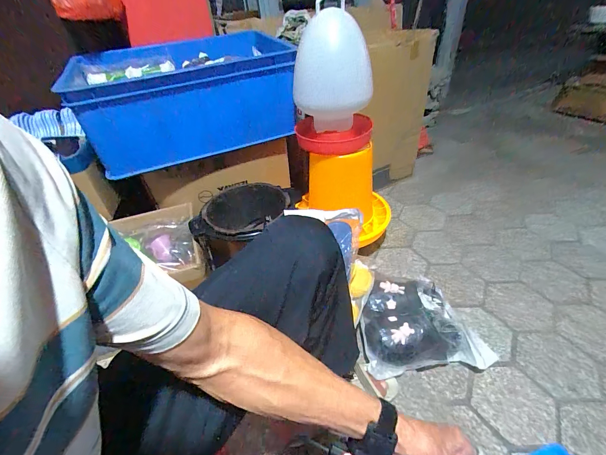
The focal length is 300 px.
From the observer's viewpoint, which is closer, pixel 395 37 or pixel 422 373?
pixel 422 373

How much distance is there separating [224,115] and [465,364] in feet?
2.97

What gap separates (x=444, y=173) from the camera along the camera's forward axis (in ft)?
4.93

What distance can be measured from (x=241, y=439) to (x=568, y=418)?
710mm

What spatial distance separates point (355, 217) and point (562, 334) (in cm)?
63.1

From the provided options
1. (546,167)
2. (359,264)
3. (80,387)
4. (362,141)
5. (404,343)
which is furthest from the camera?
(546,167)

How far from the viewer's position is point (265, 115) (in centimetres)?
87.9

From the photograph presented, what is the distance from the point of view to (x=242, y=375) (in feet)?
1.02

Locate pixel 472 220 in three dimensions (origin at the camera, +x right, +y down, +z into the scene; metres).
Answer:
(0.667, -0.028, 1.200)

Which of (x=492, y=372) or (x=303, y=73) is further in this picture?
(x=303, y=73)

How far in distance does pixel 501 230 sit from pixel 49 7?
154.7 cm

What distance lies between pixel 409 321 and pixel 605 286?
2.232 feet

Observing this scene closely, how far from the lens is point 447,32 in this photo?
169.3cm

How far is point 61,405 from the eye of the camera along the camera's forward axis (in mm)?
207

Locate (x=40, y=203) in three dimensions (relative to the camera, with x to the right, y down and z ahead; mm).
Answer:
(-154, -14, 178)

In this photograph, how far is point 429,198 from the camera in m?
1.33

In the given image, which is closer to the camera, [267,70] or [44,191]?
[44,191]

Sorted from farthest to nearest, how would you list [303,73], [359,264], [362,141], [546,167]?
[546,167], [303,73], [362,141], [359,264]

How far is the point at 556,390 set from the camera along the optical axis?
703 mm

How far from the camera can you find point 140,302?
22.9 centimetres

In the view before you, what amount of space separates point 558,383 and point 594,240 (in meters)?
0.64

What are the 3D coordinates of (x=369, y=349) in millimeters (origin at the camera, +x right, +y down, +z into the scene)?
(155, 283, 709)

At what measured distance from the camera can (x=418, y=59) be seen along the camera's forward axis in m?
1.19
